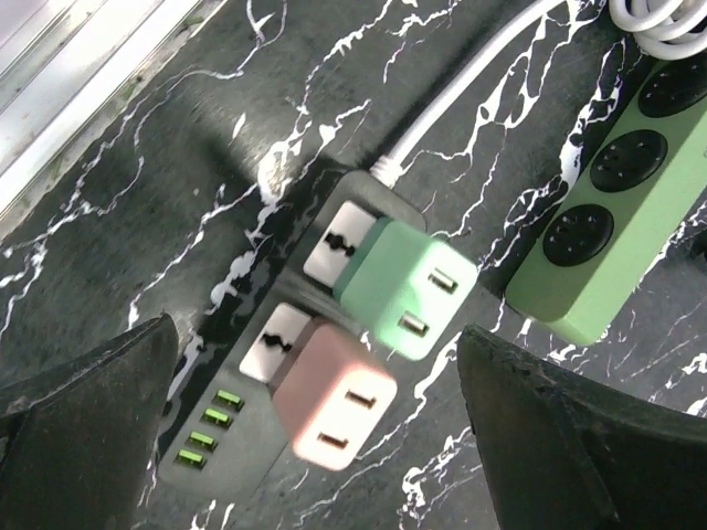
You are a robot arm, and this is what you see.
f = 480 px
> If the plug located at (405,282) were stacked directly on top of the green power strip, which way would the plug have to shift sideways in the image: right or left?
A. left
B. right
B
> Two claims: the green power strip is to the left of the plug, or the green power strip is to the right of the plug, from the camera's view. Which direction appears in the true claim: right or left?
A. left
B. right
B
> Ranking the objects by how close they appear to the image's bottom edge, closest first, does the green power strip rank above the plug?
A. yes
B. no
B
